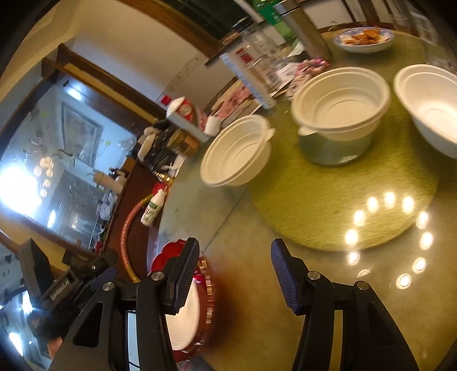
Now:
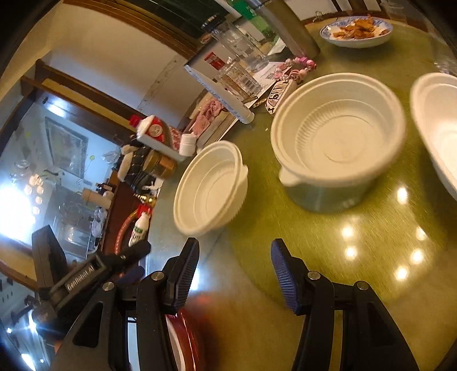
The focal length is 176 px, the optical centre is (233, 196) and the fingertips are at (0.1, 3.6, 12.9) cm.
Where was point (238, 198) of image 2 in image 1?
[262, 157]
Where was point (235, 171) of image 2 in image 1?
[260, 139]
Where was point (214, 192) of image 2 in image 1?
[238, 158]
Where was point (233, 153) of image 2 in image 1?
[261, 123]
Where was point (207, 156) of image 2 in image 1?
[235, 128]
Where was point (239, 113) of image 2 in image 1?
[264, 98]
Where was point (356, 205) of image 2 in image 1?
[359, 158]
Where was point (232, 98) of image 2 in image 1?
[258, 86]
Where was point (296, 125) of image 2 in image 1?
[312, 105]
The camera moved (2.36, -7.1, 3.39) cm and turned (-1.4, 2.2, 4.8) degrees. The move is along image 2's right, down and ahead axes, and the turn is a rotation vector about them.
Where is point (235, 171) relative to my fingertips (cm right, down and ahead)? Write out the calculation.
Match in image 1: (260, 139)
Lens distortion: too large to triangulate
Depth ~ 20.5 cm
Right of the camera = (x - centre x) * depth / focal length = (235 - 233) * 20.5 / 176 = 0.2 cm
Down from the camera = (y - centre y) * depth / focal length = (171 - 196) * 20.5 / 176 = -2.9 cm
Offset = (right, down, depth) - fingertips = (0.2, -2.9, 20.5) - (0.1, 3.6, 12.9) = (0.1, -6.5, 7.6) cm
Between the fingers? no
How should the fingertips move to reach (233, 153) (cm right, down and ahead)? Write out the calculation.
Match in image 1: (261, 123)
Lens distortion: too large to triangulate
Depth ~ 23.3 cm
Right of the camera ~ 0.0 cm
Down from the camera ~ -5.9 cm
Offset = (right, down, depth) - fingertips = (0.0, -5.9, 23.3) - (0.1, 3.6, 12.9) = (-0.1, -9.5, 10.4) cm
Between the fingers? no
